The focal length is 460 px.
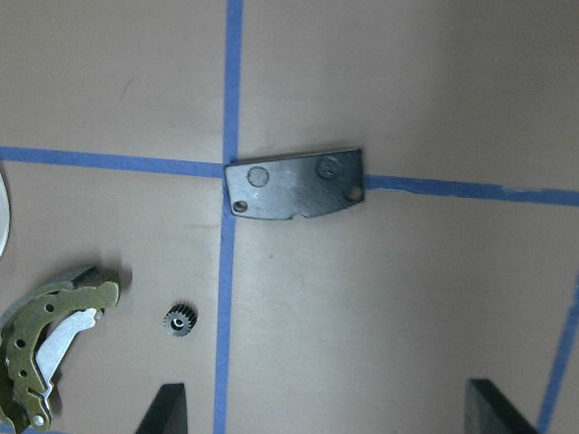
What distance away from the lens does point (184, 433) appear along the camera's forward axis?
5.58 inches

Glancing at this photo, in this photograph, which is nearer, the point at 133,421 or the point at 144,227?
the point at 144,227

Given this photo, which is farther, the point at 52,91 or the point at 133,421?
the point at 133,421

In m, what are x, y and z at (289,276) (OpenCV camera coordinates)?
(0.000, 0.042, 0.324)

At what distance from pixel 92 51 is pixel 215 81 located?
82mm

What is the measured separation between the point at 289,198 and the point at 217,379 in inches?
6.26

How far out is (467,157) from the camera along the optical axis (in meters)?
0.290

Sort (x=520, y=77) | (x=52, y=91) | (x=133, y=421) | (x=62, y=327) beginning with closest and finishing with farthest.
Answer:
(x=520, y=77)
(x=52, y=91)
(x=62, y=327)
(x=133, y=421)

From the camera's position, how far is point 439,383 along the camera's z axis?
0.334m

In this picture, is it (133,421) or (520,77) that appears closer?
(520,77)

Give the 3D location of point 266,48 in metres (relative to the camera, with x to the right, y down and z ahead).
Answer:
(-0.014, -0.104, 0.284)

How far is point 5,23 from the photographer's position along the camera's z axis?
0.972 feet

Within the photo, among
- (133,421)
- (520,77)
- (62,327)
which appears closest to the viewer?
(520,77)

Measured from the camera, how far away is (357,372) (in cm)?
33.9

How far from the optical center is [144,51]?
11.50 inches

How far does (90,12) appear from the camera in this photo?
0.289m

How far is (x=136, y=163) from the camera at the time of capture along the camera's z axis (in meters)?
0.313

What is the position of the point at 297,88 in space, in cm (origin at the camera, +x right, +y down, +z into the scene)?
(0.5, -8.1, 28.9)

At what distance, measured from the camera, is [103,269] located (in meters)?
0.337

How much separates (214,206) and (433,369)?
198 millimetres

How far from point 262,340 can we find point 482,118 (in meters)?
0.214

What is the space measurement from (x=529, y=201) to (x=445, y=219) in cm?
5.3

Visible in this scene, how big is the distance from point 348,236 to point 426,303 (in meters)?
0.073
